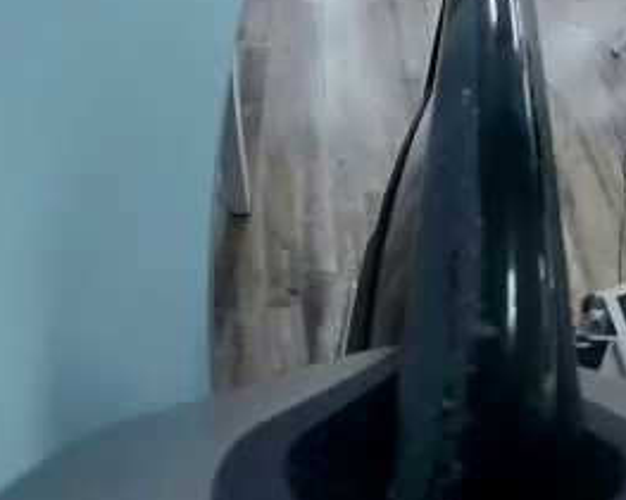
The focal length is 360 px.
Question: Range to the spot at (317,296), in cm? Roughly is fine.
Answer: Around 102 cm

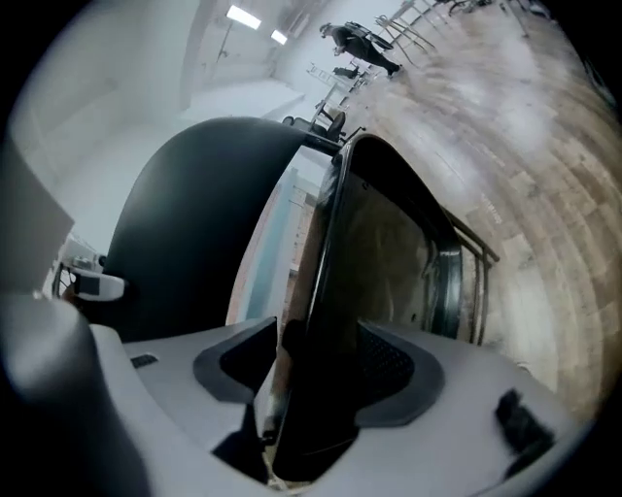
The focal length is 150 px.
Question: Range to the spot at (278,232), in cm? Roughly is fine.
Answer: Around 37 cm

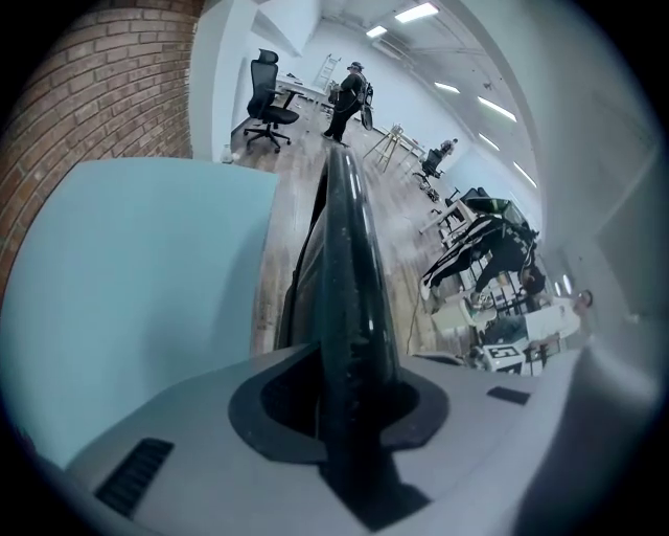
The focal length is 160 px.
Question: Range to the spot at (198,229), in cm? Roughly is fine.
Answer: Around 24 cm

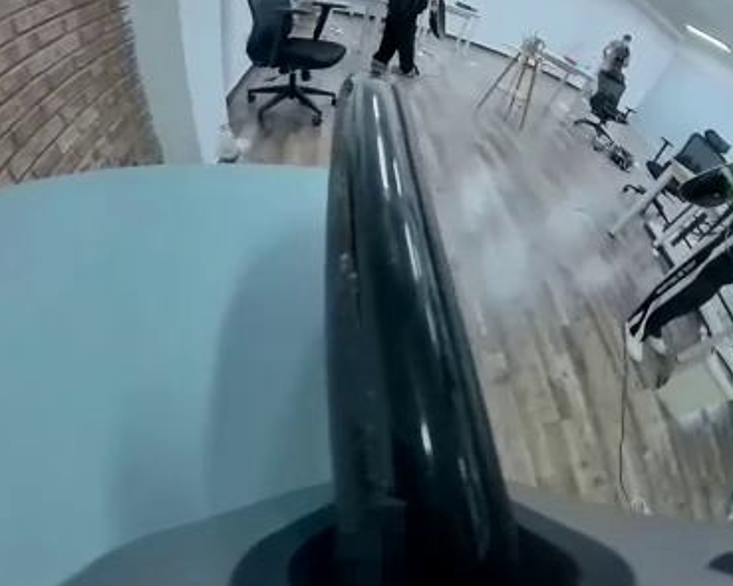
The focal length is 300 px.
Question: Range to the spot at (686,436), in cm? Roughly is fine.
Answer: Around 100 cm

